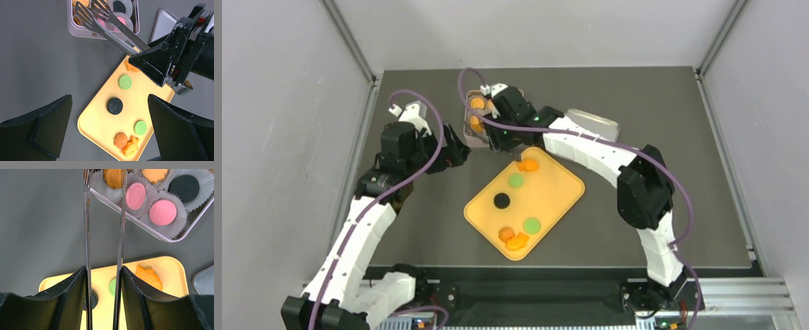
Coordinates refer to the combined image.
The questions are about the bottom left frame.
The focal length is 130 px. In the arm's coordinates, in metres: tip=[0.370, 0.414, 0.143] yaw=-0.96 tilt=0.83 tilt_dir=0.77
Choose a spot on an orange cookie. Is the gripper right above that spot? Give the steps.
Orange cookie: pixel (113, 177)
Where the gripper would land: (114, 257)
Offset right in the picture ≈ 0.001 m
Offset up in the picture ≈ 0.144 m
Picture right, in the arm's axes = (cos(yaw), sin(yaw)) = (cos(-0.96), sin(-0.96)) = (0.574, -0.819)
Picture up, in the arm's axes = (-sin(yaw), cos(yaw)) = (0.819, 0.574)
Move = offset right · picture right + offset up · picture up = 0.001 · (0.574, -0.819) + 0.144 · (0.819, 0.574) = (0.119, 0.082) m
Goal = tip + move = (0.370, 0.414) + (0.119, 0.082) = (0.489, 0.496) m
Distance to move = √(0.119² + 0.082²) = 0.145 m
Lined up (within 0.02 m)? 0.145 ≥ 0.02, so no
